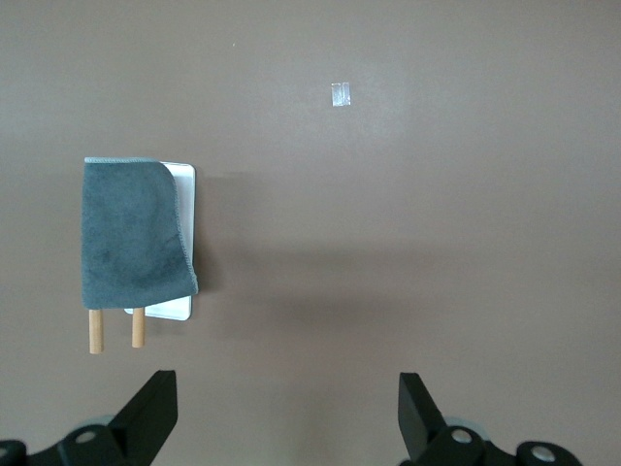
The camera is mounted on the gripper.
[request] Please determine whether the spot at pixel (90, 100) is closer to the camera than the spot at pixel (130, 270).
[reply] no
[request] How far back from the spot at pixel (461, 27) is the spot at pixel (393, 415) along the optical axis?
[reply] 4.1 in
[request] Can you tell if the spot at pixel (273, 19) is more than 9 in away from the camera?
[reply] yes
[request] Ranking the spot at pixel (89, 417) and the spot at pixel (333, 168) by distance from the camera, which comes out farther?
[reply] the spot at pixel (89, 417)
